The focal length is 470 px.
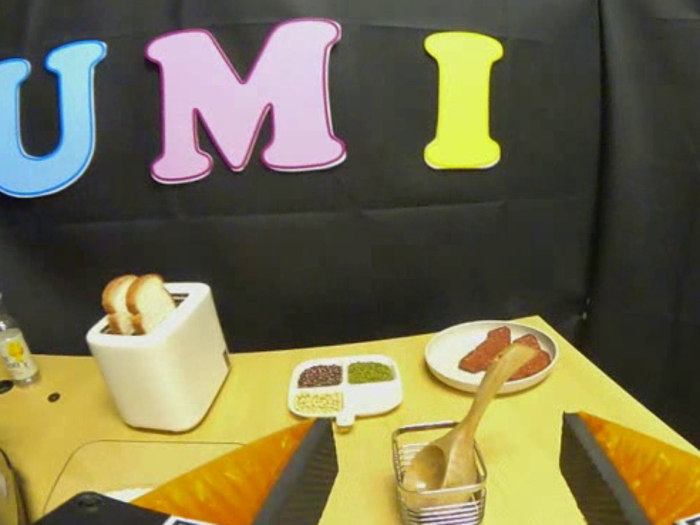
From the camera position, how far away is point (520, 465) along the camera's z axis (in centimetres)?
44.3

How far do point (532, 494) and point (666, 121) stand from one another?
915mm

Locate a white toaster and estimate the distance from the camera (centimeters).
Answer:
(160, 367), 53.5 centimeters

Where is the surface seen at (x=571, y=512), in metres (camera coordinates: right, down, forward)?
(0.201, 0.295, 0.355)

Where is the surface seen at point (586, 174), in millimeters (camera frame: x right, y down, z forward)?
(552, -231, 949)

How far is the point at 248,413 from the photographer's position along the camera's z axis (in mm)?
619

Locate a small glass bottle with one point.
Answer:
(10, 340)

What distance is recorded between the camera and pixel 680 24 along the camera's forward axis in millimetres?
688

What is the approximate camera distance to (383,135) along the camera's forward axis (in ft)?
2.76

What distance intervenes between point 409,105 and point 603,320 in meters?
0.77

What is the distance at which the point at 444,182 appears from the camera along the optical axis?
34.99 inches

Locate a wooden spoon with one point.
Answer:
(474,417)

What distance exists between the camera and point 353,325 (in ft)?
3.07

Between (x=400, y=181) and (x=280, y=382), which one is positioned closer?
(x=280, y=382)

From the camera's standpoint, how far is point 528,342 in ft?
2.24

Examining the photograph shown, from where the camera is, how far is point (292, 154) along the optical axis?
0.82 m

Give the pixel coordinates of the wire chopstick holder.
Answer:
(440, 507)

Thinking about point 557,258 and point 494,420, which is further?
point 557,258

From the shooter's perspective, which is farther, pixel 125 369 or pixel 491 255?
pixel 491 255

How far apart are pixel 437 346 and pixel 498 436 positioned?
0.809ft

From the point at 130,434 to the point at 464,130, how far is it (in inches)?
33.99
